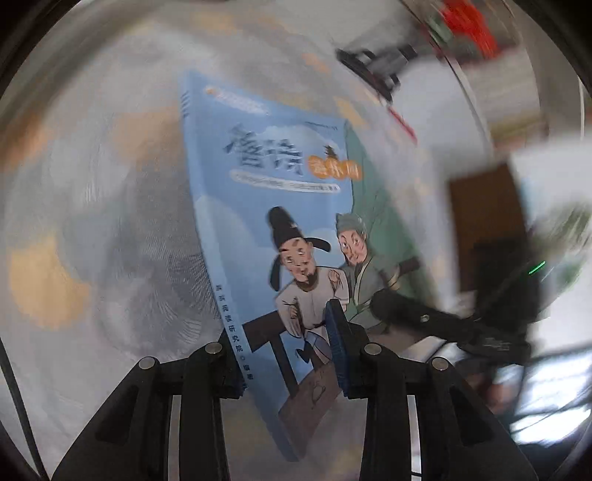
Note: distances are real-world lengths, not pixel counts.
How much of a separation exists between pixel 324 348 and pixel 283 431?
60 mm

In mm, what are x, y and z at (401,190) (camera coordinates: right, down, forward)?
(157, -82, 301)

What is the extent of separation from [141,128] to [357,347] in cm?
16.3

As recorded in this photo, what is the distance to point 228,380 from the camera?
0.227 ft

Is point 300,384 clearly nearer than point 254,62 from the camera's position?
Yes

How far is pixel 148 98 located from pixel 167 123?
0.027 m

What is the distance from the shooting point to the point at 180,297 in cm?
10.7

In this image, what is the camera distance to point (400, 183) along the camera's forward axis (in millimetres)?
303

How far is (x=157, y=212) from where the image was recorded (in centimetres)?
10.5

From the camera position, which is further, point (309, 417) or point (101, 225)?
point (309, 417)

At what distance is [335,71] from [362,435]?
1.588 ft

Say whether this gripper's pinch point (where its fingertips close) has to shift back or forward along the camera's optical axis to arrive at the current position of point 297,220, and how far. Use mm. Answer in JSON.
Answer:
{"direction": "forward", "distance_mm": 22}

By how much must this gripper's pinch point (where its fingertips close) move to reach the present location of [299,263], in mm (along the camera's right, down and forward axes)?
(4, -24, 13)

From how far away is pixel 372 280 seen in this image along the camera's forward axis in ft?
0.566

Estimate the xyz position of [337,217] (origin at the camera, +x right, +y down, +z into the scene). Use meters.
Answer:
(0.034, -0.023, 0.177)

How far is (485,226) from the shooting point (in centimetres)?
45.5

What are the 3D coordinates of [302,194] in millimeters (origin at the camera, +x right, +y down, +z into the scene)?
(6, -38, 162)

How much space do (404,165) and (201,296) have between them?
36.7 cm

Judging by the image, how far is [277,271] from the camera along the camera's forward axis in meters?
0.134

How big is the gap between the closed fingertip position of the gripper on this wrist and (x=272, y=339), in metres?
0.024

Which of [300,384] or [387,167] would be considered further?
[387,167]

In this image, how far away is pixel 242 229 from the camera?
0.422 feet

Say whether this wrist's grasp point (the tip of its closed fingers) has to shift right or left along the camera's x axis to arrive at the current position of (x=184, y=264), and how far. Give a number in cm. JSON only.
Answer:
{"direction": "left", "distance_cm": 5.9}

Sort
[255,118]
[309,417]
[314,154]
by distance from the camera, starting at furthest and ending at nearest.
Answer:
[314,154] > [255,118] > [309,417]

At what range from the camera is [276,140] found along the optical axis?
0.160 metres

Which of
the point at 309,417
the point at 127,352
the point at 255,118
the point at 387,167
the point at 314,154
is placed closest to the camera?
the point at 127,352

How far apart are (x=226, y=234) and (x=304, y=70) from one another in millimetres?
227
